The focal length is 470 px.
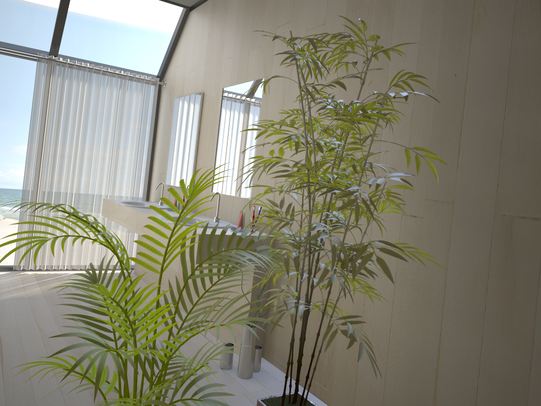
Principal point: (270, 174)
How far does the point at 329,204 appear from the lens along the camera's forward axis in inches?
71.7

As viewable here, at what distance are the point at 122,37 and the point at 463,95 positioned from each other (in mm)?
14200

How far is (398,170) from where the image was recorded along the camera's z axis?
2180mm

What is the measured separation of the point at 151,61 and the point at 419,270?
46.0ft

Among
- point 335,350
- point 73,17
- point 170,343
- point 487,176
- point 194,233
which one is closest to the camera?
point 170,343

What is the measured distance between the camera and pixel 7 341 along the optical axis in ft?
9.20

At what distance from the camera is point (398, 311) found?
6.89ft

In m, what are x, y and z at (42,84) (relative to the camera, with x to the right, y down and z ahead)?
(-2.18, -0.86, 4.48)

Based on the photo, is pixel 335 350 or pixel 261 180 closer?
pixel 335 350

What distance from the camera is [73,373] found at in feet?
8.11

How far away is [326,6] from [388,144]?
40.3 inches

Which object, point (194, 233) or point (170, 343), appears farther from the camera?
point (194, 233)

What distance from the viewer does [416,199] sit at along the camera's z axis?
6.81ft

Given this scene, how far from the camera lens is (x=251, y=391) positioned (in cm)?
248

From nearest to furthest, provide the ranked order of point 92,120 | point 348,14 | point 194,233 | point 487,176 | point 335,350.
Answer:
1. point 194,233
2. point 487,176
3. point 335,350
4. point 348,14
5. point 92,120

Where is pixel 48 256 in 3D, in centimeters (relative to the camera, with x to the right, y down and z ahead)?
(-218, 80, 460)

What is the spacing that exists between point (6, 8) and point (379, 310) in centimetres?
1461

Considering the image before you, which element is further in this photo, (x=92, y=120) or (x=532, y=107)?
(x=92, y=120)

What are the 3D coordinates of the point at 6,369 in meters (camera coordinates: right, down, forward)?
(-1.38, 1.01, 2.44)

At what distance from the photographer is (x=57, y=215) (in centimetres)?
458

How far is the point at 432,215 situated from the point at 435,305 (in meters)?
0.37

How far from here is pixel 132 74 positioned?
493cm

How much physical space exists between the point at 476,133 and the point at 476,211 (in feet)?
1.02
